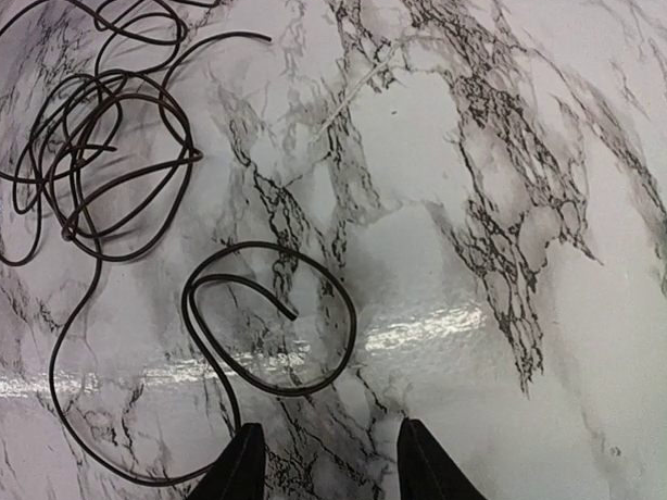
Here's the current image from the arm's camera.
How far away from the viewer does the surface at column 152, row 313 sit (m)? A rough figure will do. 0.12 m
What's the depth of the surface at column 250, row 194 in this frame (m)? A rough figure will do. 0.13 m
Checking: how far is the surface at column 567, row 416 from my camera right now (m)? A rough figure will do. 0.11 m
